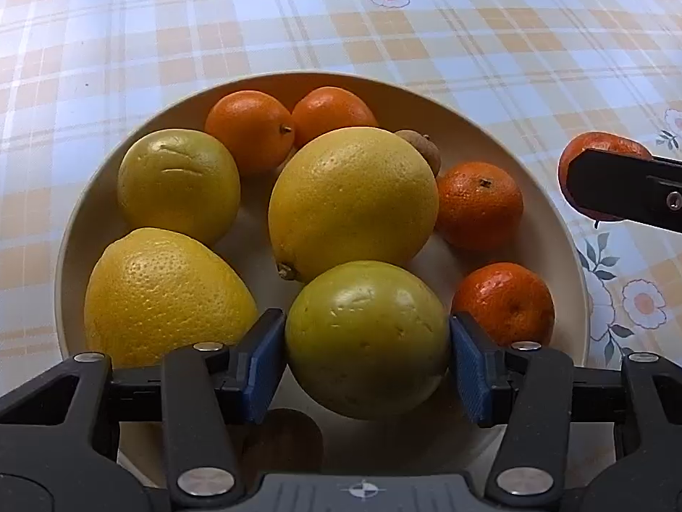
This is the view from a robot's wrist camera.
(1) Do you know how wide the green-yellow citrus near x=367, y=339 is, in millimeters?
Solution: about 41 millimeters
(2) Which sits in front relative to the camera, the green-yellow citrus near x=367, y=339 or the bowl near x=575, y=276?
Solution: the green-yellow citrus
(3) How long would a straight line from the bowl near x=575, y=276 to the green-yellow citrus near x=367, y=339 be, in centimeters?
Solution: about 11.4 centimeters
